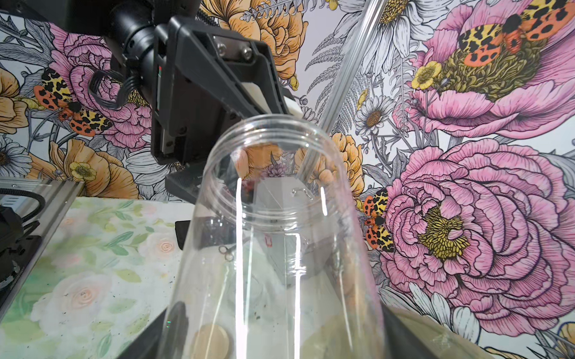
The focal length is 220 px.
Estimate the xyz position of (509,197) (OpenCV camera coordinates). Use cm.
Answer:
(37.3, 2.9, 38.3)

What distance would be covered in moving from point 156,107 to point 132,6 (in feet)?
0.314

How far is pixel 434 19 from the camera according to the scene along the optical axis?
0.517 metres

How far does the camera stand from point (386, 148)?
0.589m

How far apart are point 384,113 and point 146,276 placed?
69.4cm

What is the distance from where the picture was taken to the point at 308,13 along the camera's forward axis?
1.985 ft

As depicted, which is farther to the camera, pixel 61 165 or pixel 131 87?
pixel 61 165

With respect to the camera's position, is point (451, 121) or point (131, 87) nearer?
point (131, 87)

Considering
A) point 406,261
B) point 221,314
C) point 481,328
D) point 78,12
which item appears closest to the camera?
point 221,314

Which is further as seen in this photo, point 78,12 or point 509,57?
point 509,57

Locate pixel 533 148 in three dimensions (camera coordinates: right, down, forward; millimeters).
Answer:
(391, -46, 367)

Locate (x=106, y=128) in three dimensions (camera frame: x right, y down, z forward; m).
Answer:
(-0.479, -0.125, 0.552)

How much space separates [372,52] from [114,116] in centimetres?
73.0

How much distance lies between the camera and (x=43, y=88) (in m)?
0.472

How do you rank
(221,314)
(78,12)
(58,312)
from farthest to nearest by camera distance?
(58,312) → (78,12) → (221,314)

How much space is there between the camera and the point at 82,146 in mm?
549

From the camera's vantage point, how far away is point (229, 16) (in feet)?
1.778

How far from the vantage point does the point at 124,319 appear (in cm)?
37.7

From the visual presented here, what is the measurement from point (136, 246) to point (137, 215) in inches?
4.03

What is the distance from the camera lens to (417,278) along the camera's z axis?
495 millimetres

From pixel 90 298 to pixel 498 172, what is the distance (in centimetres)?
77.4

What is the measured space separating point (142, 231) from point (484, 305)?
746 millimetres

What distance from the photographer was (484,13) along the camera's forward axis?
17.36 inches
